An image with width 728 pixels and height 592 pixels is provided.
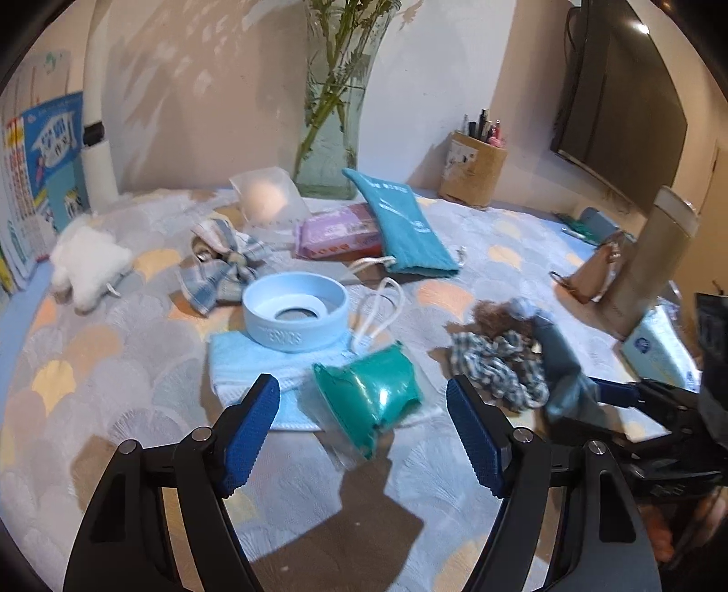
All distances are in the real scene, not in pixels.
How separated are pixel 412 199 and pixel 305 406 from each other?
24.1 centimetres

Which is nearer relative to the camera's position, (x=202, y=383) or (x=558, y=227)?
(x=202, y=383)

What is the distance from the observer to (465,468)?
5.01 inches

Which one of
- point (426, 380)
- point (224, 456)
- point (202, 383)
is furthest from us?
point (426, 380)

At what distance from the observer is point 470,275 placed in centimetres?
26.6

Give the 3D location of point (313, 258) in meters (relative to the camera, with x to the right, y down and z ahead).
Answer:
(-0.041, -0.041, 0.238)

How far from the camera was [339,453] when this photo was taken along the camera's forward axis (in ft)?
0.417

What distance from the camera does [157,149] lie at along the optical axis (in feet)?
0.885

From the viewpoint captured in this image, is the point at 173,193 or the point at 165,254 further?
the point at 173,193

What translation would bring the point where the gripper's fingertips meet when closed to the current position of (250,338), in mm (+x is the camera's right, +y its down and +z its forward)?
(-64, -16, 25)

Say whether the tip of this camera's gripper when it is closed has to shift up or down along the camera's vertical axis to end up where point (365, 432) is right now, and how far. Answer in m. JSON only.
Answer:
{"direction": "down", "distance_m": 0.022}

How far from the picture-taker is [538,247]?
0.362m

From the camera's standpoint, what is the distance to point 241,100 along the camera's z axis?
10.66 inches

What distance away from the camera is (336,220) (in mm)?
234

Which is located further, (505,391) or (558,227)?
(558,227)

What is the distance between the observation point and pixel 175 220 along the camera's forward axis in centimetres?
25.0

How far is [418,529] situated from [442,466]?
3.8cm

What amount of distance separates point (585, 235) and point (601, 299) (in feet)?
1.173

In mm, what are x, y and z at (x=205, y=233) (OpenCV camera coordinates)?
(-116, -55, 184)

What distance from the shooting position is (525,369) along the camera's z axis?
159 millimetres

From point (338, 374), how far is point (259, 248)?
0.131 metres

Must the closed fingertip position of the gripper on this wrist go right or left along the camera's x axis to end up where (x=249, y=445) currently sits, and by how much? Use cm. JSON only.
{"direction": "left", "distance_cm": 3.6}

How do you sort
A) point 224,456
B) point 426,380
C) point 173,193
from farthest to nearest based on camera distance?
point 173,193, point 426,380, point 224,456

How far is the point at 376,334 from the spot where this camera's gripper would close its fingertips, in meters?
0.064

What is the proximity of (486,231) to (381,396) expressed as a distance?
31.8 centimetres

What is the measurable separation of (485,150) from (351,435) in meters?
0.405

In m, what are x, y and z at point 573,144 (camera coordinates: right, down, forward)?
(0.381, -0.289, 0.329)
